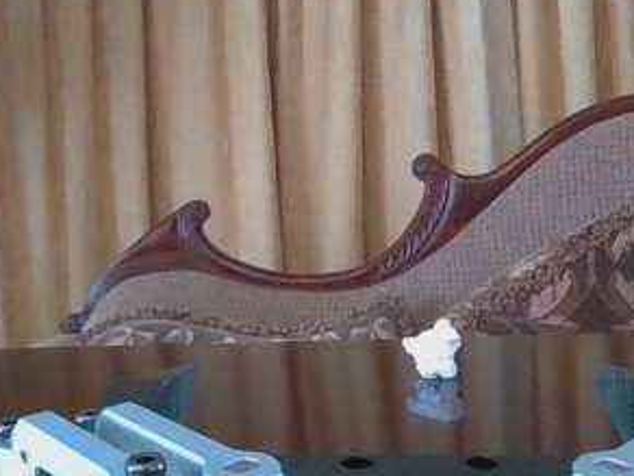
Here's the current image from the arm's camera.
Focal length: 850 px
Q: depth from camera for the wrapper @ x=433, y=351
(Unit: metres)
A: 0.628 m
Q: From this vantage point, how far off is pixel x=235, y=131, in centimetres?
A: 255.6 cm
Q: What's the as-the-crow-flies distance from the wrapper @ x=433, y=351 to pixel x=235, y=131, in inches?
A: 78.6 in
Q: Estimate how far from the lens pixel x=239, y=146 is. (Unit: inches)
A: 100.7 in
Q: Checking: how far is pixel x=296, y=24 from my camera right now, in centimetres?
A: 251.0 cm
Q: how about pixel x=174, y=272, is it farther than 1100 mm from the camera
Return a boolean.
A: True
